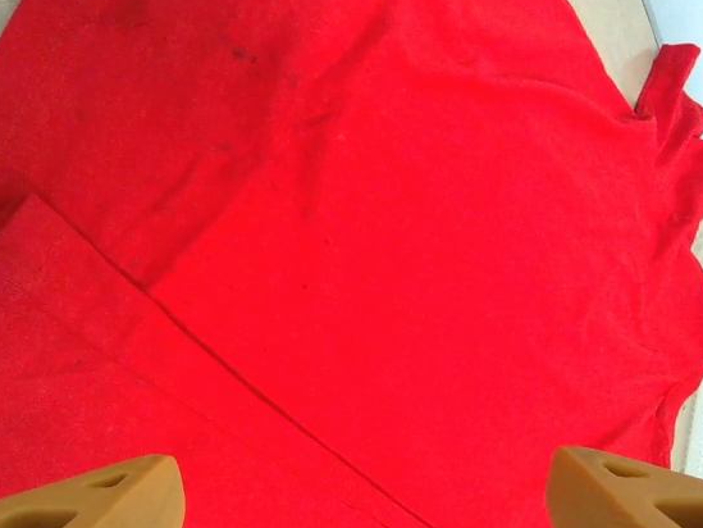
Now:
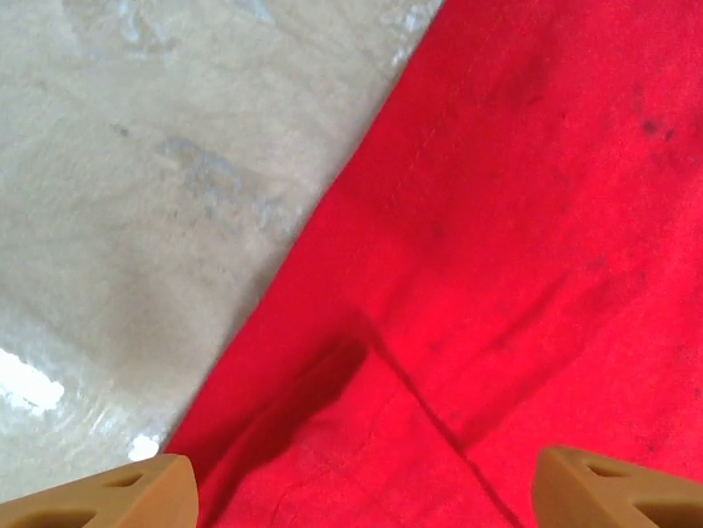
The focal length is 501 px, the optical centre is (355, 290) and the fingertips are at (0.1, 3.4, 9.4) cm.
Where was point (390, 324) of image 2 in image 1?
[55, 189]
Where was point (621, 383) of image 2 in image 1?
[265, 234]
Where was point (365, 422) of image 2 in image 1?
[52, 267]
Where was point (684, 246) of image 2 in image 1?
[286, 136]
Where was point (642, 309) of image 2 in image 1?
[265, 180]
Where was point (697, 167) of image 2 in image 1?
[276, 79]
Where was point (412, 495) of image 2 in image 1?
[108, 325]
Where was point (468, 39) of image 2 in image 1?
out of view
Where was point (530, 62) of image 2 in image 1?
out of view
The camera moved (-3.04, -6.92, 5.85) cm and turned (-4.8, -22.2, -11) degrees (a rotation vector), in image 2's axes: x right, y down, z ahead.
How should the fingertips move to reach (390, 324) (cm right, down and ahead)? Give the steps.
Match in image 1: (55, 189)
Lens distortion: small
Without the rotation = (55, 189) rotated by (4.8, 22.2, 11) degrees = (298, 128)
Shift in y = 128 - 324 = -196 px
Pixels from centre = 128 - 290 = -162 px
Depth = (focal length × move down - pixels from centre × move ahead) / shift = (501 × (-6.92) - (-162) × 5.85) / (-196) = (-3466.92 - (-947.7)) / (-196) = -2519.22 / (-196) = 12.9 cm
Right of the camera = (x - centre x) × depth / focal length = (390 - 355) × 12.9 / 501 = 0.9 cm
Down from the camera = (y - centre y) × depth / focal length = (324 - 290) × 12.9 / 501 = 0.9 cm
From the fingertips = (right, down, depth) - fingertips = (0.9, 0.9, 12.9) - (0.1, 3.4, 9.4) = (0.8, -2.5, 3.5) cm
Between the fingers? no
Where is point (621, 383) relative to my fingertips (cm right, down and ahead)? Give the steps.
Match in image 1: (265, 234)
Lens distortion: small
Without the rotation = (265, 234) rotated by (4.8, 22.2, 11) degrees = (478, 192)
Shift in y = 192 - 383 = -191 px
Pixels from centre = 192 - 290 = -98 px
Depth = (focal length × move down - pixels from centre × move ahead) / shift = (501 × (-6.92) - (-98) × 5.85) / (-191) = (-3466.92 - (-573.3)) / (-191) = -2893.62 / (-191) = 15.1 cm
Right of the camera ≈ 8.1 cm
Down from the camera ≈ 2.9 cm
From the fingertips = (right, down, depth) - fingertips = (8.1, 2.9, 15.1) - (0.1, 3.4, 9.4) = (8.0, -0.5, 5.7) cm
Between the fingers? no
